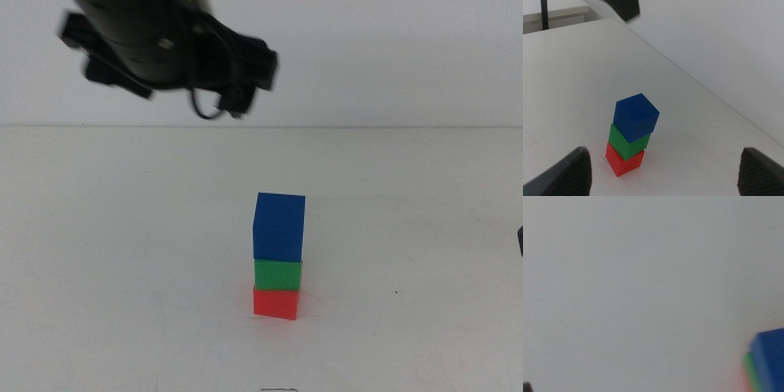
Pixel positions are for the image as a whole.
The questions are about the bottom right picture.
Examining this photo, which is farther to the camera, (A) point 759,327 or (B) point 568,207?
(B) point 568,207

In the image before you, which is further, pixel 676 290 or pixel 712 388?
pixel 676 290

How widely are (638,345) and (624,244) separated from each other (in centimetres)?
10.1

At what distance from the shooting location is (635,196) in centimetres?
45.2

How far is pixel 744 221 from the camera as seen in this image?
0.43m

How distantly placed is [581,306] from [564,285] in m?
0.03

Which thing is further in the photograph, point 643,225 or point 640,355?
point 643,225

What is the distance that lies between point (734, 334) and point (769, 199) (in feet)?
0.45

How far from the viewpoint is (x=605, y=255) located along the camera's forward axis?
0.44 m

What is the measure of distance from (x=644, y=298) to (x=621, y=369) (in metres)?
0.07

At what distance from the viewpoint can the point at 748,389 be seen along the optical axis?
15.40 inches

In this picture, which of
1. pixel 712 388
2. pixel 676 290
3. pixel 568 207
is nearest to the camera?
pixel 712 388

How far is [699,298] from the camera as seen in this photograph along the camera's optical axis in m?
0.42

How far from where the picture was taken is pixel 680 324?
414 millimetres

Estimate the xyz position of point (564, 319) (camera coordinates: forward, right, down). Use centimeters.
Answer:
(42.6, -8.4, 2.4)

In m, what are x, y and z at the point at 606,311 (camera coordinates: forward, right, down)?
(0.425, -0.044, 0.017)

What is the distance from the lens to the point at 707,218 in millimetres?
439

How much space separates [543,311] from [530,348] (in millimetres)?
36

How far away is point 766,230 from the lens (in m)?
0.43

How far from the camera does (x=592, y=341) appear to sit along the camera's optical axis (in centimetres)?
41.9

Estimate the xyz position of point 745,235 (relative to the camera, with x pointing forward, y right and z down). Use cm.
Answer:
(43.0, 8.8, -5.6)

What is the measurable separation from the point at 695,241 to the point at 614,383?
0.15 meters

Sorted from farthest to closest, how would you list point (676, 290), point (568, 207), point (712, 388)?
point (568, 207) > point (676, 290) > point (712, 388)
